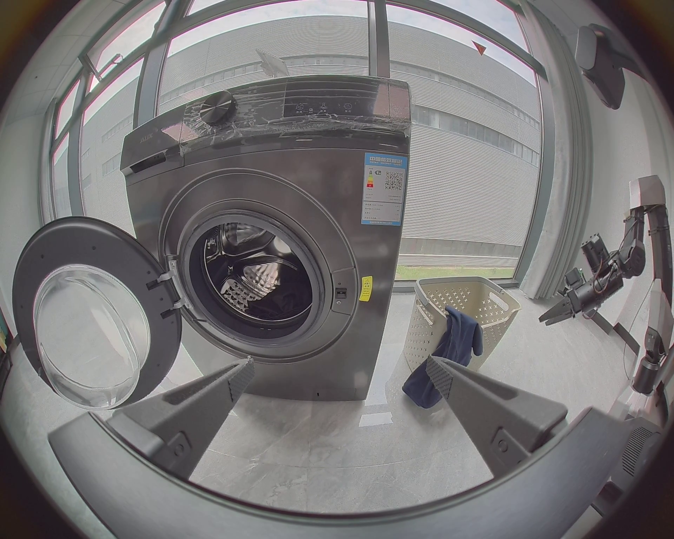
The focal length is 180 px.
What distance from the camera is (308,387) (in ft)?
1.640

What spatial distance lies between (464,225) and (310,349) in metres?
1.278

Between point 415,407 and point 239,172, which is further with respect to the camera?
point 415,407

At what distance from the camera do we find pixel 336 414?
0.511 m

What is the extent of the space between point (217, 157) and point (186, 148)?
0.067 m

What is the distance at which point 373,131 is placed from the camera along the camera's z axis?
21.9cm

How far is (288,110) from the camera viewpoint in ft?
0.665

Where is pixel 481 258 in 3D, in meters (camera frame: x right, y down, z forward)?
(1.152, -0.086, 1.218)

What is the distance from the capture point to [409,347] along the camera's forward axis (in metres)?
0.681

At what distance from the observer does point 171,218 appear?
279mm

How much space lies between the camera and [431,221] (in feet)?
3.567

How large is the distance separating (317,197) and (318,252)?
0.095 metres

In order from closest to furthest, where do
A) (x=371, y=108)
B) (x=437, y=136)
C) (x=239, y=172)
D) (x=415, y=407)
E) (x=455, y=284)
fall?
(x=371, y=108) → (x=239, y=172) → (x=415, y=407) → (x=455, y=284) → (x=437, y=136)

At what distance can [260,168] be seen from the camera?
24.5 centimetres

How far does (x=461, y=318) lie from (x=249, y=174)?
563 millimetres

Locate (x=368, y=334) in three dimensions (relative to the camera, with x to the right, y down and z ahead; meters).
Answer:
(0.071, 0.146, 0.392)

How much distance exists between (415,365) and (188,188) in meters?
0.858

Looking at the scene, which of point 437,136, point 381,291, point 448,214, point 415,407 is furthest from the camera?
point 448,214

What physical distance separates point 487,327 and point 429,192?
87.2 centimetres

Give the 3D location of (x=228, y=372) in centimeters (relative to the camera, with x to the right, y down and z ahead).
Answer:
(-5.4, 5.2, 7.6)

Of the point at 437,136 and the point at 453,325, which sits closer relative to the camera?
the point at 453,325

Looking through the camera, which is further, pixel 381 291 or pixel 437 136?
pixel 437 136

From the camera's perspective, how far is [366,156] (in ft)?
0.785
